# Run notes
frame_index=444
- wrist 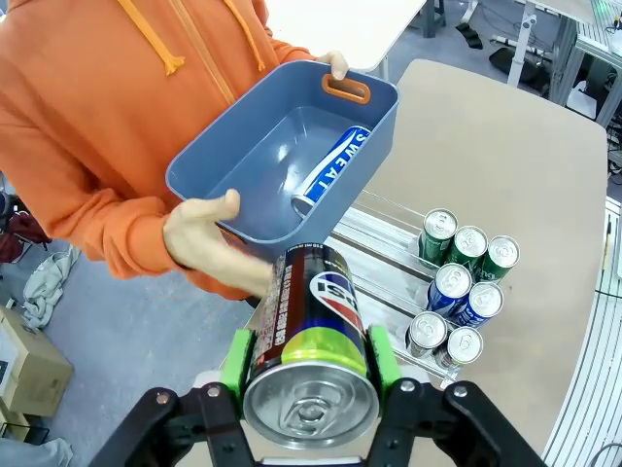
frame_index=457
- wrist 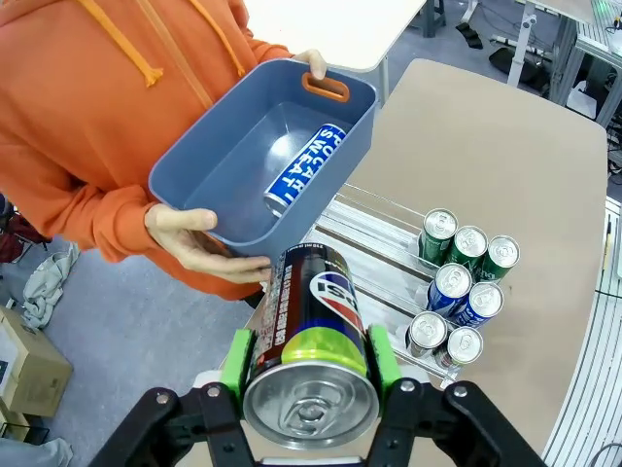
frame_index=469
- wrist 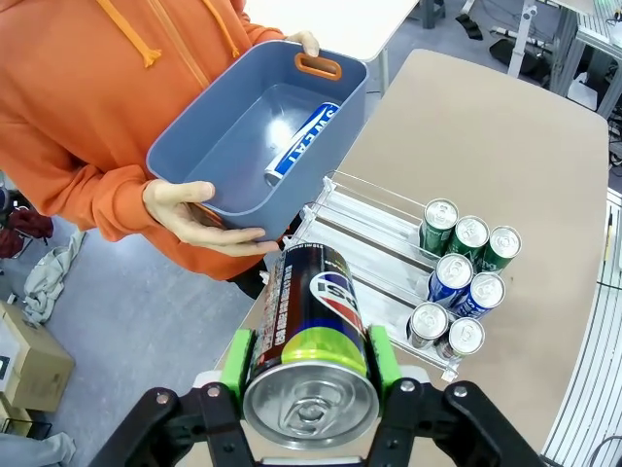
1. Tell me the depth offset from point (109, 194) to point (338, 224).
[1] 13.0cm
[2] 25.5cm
2
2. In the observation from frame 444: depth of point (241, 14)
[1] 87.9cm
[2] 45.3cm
2
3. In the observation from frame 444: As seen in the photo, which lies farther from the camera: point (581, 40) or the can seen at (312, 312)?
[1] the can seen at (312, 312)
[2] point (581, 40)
2
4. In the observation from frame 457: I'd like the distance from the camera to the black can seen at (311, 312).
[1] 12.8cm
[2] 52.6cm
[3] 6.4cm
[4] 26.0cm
1
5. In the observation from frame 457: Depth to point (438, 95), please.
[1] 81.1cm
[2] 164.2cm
1
